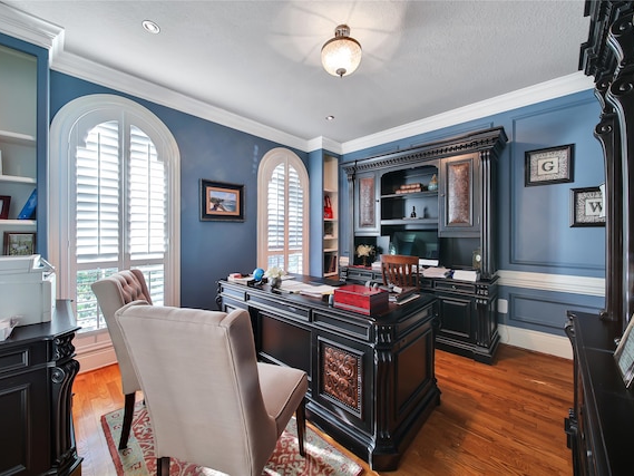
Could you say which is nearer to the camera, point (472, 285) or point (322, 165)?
point (472, 285)

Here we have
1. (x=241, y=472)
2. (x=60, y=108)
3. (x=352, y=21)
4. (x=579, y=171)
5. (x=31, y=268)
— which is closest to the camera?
(x=241, y=472)

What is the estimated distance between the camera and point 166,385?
1116 millimetres

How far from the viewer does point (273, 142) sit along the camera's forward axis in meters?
4.25

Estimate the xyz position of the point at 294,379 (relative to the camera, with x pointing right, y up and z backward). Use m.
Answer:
(-0.13, -0.79, -1.50)

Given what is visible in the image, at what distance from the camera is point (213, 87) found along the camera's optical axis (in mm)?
2965

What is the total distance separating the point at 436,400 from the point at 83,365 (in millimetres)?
3178

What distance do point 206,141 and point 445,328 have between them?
3.73 metres

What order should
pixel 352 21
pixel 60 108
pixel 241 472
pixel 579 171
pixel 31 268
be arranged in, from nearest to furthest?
pixel 241 472 < pixel 31 268 < pixel 352 21 < pixel 60 108 < pixel 579 171

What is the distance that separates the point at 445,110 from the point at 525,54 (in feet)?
3.85

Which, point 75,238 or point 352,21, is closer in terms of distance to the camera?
point 352,21

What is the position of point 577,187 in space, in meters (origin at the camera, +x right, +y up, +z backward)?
(2.70, 0.52, -2.86)

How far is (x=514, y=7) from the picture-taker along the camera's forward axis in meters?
1.92

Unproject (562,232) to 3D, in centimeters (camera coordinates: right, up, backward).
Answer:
(262, 6, -295)

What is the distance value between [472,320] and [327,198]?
3.03 m

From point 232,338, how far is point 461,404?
2090 mm

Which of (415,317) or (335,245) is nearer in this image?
(415,317)

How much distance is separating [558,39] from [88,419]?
4.66m

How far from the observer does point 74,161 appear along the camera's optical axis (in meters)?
2.45

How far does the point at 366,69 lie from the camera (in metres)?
2.64

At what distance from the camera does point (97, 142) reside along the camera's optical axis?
2586 millimetres

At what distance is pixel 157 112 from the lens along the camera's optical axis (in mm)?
3019

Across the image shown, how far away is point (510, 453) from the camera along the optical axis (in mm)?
1664
